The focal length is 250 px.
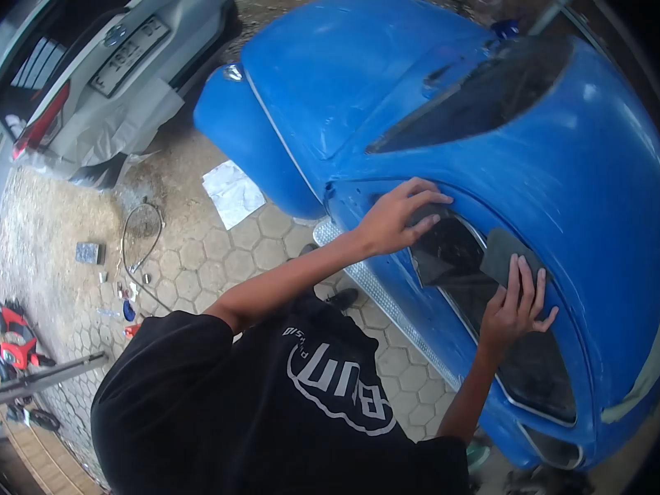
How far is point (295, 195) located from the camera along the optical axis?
98.6cm

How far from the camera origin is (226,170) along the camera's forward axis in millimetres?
1506

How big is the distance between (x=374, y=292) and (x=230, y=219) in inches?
38.06

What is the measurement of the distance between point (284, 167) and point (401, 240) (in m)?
0.686

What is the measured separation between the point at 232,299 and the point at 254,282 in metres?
0.042

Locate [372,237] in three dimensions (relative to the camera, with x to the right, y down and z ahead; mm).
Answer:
(57, -13, 338)

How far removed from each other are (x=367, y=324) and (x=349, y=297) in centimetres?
21.9

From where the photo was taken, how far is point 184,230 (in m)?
1.483

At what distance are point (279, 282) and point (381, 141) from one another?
0.422 metres

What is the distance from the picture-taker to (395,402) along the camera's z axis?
1.427 metres

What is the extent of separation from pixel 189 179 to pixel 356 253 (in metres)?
1.622

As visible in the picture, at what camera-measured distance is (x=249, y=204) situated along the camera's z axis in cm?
148.5

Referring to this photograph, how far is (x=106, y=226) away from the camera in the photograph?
4.783ft

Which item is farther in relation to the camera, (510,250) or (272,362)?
(510,250)

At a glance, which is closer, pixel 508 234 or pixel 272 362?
pixel 272 362

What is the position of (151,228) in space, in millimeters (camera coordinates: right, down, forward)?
(-1295, -151, 1517)

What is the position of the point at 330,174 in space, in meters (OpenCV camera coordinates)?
(0.002, -0.200, 0.681)

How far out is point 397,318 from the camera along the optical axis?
124.5 cm

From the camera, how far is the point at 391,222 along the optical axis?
0.327 m

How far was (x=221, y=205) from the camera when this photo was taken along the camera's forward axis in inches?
59.11
